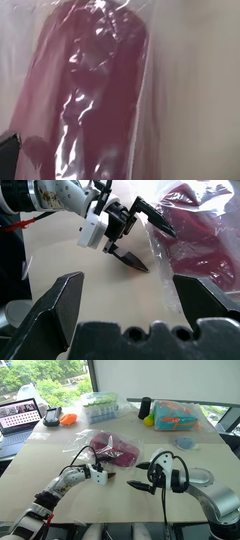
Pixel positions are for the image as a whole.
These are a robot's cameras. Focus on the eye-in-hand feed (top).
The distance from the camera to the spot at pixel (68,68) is 0.113 m.
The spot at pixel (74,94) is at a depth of 0.109 m.
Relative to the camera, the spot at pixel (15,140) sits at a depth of 0.087 m.
